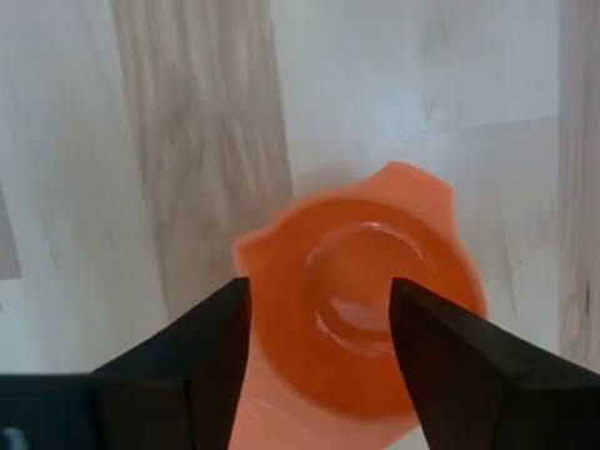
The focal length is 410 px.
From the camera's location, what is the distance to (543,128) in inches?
5.08

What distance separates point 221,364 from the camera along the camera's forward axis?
0.074 meters

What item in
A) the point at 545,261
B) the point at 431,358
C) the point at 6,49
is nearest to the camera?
the point at 431,358

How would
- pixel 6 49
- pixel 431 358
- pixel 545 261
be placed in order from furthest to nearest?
1. pixel 545 261
2. pixel 6 49
3. pixel 431 358

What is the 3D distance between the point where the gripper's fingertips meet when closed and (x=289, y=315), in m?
0.018

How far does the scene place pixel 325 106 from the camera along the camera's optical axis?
123mm

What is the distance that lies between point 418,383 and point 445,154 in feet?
0.236

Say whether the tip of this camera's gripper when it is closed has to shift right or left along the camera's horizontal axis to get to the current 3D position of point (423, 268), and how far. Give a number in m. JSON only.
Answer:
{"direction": "right", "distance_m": 0.031}

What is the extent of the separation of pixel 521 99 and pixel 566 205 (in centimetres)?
3.8

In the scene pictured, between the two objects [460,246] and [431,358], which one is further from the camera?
[460,246]

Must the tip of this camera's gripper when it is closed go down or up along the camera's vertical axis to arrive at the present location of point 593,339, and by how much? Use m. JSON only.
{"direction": "down", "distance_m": 0.020}

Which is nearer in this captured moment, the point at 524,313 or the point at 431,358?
the point at 431,358

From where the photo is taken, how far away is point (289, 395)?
0.122 meters

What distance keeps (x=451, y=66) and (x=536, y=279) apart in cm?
7.5

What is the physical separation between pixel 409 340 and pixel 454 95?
7.7 centimetres

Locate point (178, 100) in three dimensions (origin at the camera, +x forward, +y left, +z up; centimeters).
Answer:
(11.9, 3.6, 3.7)

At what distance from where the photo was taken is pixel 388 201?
0.124 m

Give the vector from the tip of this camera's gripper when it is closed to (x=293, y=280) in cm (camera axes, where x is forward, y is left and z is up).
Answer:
(1.2, 0.9, 0.3)

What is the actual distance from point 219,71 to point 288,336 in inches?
3.21

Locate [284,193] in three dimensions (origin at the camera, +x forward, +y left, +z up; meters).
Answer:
(0.127, 0.005, 0.010)

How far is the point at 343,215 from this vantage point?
0.121 metres

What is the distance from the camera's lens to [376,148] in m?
0.126

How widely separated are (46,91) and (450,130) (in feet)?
0.401

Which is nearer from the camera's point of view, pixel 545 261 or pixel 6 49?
pixel 6 49

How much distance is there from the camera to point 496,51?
0.407ft

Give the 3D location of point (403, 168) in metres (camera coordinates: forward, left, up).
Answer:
(0.128, -0.032, 0.018)

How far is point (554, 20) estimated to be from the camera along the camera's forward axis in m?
0.124
